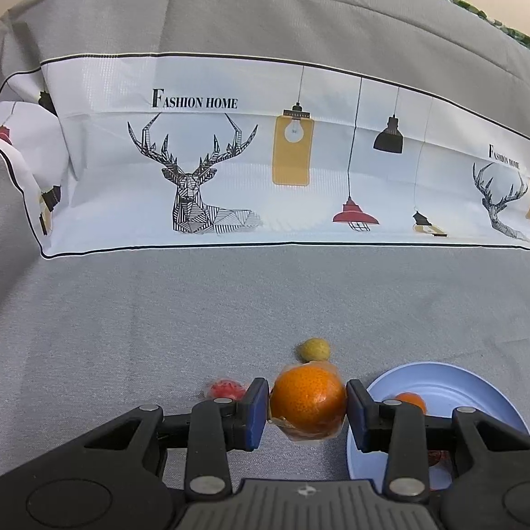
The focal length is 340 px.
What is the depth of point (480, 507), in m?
0.050
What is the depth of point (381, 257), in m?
0.477
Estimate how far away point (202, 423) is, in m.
0.086
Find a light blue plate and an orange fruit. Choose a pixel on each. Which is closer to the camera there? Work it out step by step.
Light blue plate: at (447, 387), depth ~ 32.0 cm
Orange fruit: at (308, 400), depth ~ 13.7 cm
Depths: 13.7 < 32.0
Answer: orange fruit
